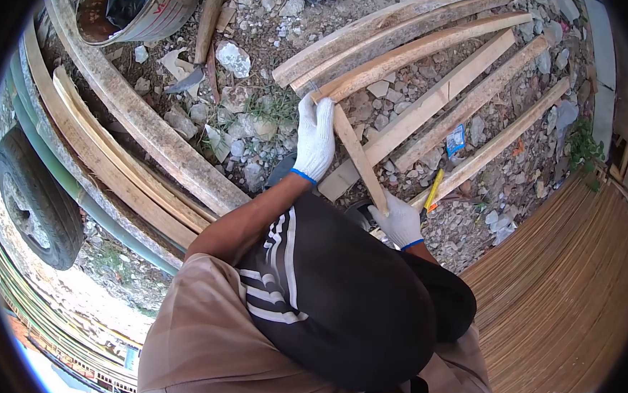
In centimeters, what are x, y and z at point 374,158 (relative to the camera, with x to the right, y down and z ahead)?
(14.3, -9.1, 50.8)

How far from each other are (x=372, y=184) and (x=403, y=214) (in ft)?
0.33

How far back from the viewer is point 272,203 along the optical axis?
34.4 centimetres

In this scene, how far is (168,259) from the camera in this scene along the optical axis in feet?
1.40

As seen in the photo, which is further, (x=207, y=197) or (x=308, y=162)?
(x=207, y=197)

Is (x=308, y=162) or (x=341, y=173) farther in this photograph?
(x=341, y=173)

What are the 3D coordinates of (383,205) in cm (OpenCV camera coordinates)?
(17.0, 2.4, 52.2)

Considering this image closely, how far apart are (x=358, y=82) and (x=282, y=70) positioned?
135mm

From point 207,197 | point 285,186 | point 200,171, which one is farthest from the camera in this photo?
point 207,197

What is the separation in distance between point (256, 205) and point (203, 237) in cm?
10.0

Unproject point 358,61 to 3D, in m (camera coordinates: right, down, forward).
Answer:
(0.083, -0.257, 0.357)

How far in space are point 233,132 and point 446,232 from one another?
0.93 m

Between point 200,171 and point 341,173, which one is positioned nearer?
point 200,171

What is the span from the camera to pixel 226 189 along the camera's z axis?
445 millimetres

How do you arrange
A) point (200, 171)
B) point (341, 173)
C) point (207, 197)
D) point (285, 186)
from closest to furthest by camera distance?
point (285, 186) < point (200, 171) < point (207, 197) < point (341, 173)

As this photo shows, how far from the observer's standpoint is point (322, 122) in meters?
0.34

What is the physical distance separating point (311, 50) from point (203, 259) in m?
0.37

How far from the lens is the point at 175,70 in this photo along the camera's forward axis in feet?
1.05

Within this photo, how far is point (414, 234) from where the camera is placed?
18.85 inches

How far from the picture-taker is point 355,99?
0.45 metres

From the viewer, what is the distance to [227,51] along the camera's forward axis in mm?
332

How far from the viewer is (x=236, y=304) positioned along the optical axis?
0.21 metres

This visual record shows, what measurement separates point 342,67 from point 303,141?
163 mm
